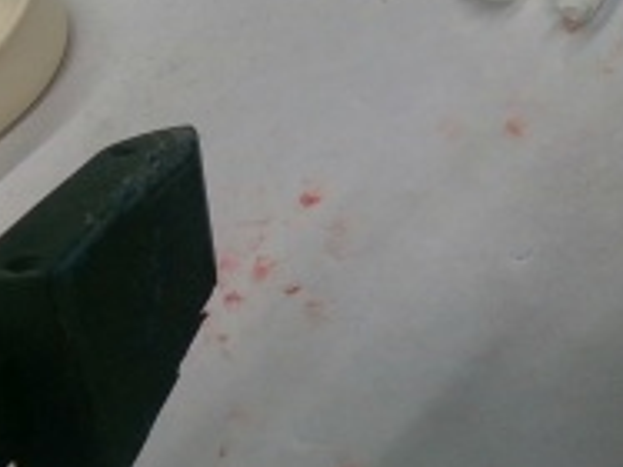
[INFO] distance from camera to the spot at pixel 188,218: 0.102 m.
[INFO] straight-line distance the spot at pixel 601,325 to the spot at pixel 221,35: 0.127 m.
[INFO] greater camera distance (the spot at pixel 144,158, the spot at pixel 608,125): The spot at pixel 608,125.
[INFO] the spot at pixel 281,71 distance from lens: 0.181 m.
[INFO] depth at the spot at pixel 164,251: 0.096 m.
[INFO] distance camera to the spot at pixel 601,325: 0.119 m.
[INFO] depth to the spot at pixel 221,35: 0.197 m.
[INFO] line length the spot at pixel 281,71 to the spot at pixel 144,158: 0.089 m.
